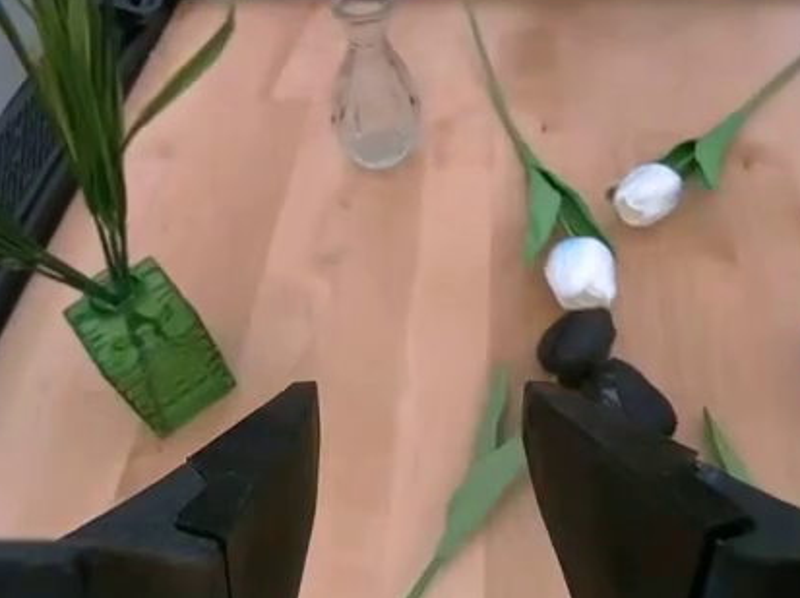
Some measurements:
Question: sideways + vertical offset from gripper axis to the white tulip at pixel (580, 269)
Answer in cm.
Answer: 10.3 cm right; 3.8 cm down

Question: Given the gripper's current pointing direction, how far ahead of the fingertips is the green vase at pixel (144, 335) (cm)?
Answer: about 17.5 cm

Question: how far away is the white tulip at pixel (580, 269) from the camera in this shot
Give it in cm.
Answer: about 33.7 cm

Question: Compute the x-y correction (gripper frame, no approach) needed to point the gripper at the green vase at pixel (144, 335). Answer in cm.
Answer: 11.5 cm left; 5.5 cm down

